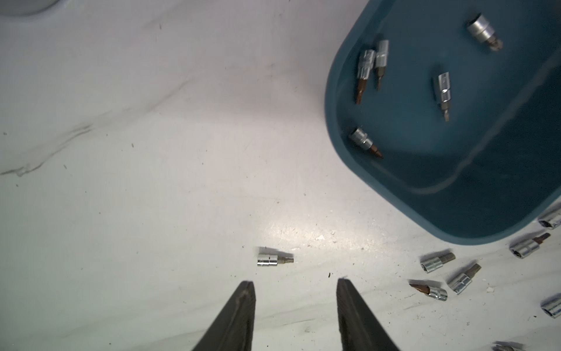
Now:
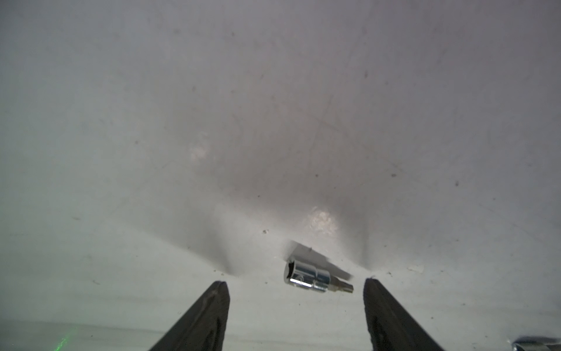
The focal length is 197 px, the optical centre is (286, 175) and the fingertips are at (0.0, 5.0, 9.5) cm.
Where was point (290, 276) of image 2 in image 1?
[257, 262]
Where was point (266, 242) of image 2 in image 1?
[245, 251]
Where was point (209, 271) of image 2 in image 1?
[228, 276]
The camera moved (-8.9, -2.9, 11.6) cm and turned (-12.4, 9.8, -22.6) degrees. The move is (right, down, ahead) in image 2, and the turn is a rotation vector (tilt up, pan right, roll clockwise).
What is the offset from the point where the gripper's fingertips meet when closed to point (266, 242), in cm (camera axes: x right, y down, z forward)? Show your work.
Match in image 1: (245, 251)
Lens distortion: small
Without the rotation = (245, 251) rotated by (12.4, -9.8, 22.6) degrees = (193, 181)
Disparity in x = 193 - 266 = -73 px
Pixels from centre = 193 - 286 = -93 px
Depth = (focal length * move right - pixels from centre * move ahead) / disparity = (197 * (-8.9) - (-93) * 11.6) / (-73) = (-1753.3 - (-1078.8)) / (-73) = -674.5 / (-73) = 9.2 cm
Right of the camera ~ -0.9 cm
Down from the camera ~ 2.9 cm
Offset = (right, down, depth) - fingertips = (-0.9, 2.9, 9.2) - (0.0, 5.0, 9.5) = (-0.9, -2.1, -0.3) cm
Is that point where the fingertips would close? no
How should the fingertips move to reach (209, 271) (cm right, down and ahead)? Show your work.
Match in image 1: (228, 276)
Lens distortion: small
Without the rotation = (228, 276) rotated by (12.4, -9.8, 22.6) degrees = (168, 198)
Disparity in y = 198 - 271 = -73 px
Pixels from centre = 198 - 175 = 23 px
Depth = (focal length * move down - pixels from centre * move ahead) / disparity = (197 * (-2.9) - 23 * 11.6) / (-73) = (-571.3 - 266.8) / (-73) = -838.1 / (-73) = 11.5 cm
Right of the camera ~ -4.5 cm
Down from the camera ~ 5.2 cm
Offset = (right, down, depth) - fingertips = (-4.5, 5.2, 11.5) - (0.0, 5.0, 9.5) = (-4.5, 0.2, 2.0) cm
Is that point where the fingertips would close? no
